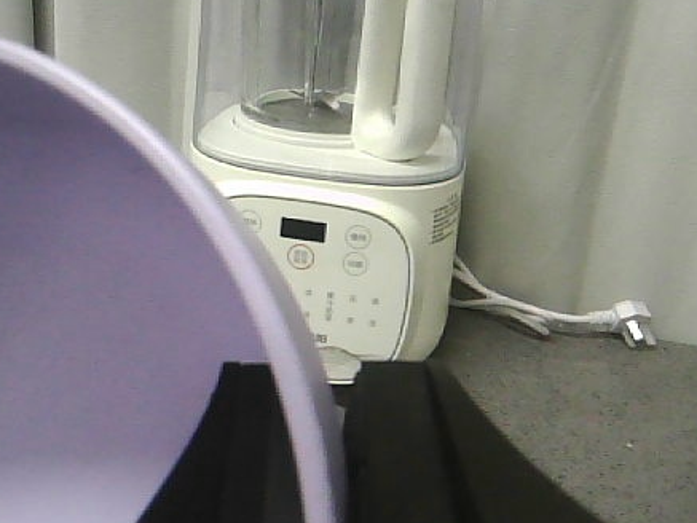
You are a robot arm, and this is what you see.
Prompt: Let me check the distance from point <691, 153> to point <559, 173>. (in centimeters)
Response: 10.5 cm

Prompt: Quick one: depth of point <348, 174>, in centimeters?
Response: 51.0 cm

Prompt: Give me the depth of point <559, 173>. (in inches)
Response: 26.7 in

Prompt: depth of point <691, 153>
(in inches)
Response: 25.9 in

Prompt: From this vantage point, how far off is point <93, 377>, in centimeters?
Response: 15.7 cm

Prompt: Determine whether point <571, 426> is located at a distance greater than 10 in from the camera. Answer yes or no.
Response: yes

